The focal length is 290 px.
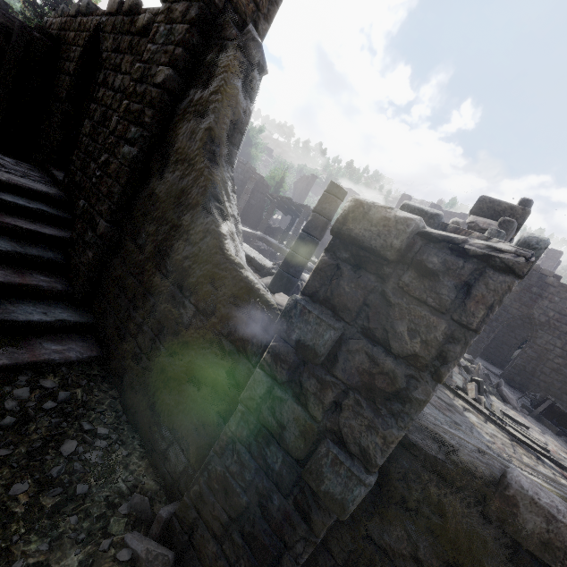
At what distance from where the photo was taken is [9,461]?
3258 mm

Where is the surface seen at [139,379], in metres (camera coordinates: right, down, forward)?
(-2.25, 1.50, 4.45)

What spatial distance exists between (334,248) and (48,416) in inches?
175

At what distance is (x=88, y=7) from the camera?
7941 millimetres

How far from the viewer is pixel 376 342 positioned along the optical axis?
2.26m

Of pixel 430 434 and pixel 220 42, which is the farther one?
pixel 220 42

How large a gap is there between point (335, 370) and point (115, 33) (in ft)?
30.4

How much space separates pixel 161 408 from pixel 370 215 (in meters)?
3.79

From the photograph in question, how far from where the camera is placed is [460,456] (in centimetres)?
225

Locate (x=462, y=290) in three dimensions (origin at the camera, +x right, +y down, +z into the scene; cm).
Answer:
(123, 5, 197)

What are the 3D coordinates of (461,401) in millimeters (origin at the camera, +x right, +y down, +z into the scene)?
(5019, 3312, 8056)

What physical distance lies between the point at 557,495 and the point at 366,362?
162 cm

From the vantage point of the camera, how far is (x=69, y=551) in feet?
9.42

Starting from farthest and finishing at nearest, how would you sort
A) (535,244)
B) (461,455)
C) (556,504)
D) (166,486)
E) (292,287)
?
(292,287), (166,486), (535,244), (461,455), (556,504)

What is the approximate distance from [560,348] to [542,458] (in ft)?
42.7

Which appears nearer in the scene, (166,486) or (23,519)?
(23,519)

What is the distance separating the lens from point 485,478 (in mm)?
2131

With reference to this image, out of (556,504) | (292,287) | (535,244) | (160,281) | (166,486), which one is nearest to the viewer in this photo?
(556,504)

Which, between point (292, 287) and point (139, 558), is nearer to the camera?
point (139, 558)

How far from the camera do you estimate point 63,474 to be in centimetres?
341

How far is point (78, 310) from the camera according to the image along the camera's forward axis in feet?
18.4

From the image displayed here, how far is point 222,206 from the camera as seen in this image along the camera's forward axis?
450 centimetres

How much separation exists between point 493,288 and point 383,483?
1.78 metres
